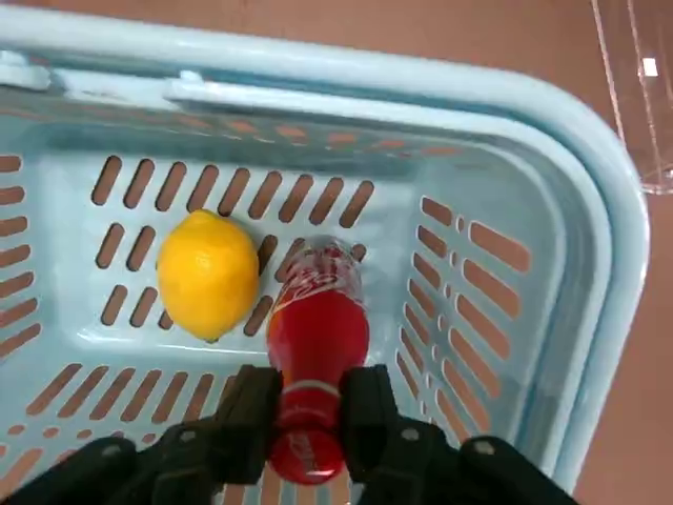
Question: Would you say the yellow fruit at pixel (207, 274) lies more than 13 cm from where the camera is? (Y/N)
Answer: Y

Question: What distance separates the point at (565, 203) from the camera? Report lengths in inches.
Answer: Approximately 4.9 in.

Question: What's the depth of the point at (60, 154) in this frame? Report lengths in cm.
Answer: Roughly 27.1 cm.

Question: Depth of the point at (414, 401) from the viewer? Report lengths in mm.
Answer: Its depth is about 263 mm.

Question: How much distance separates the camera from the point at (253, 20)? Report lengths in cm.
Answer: I'd say 25.6 cm.

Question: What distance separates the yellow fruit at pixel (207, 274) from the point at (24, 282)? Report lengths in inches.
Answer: My estimate is 5.2 in.

